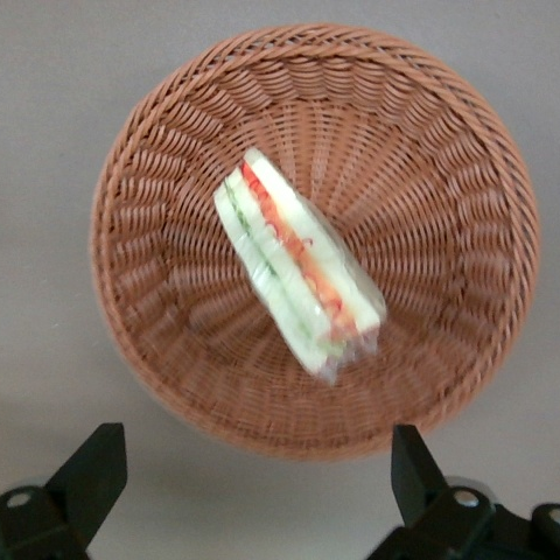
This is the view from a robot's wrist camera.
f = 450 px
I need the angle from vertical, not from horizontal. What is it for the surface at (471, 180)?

roughly 25 degrees

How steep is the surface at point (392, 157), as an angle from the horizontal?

roughly 7 degrees

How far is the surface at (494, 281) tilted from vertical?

roughly 27 degrees

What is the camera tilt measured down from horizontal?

roughly 73 degrees

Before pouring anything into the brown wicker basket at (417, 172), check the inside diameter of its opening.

roughly 27 cm

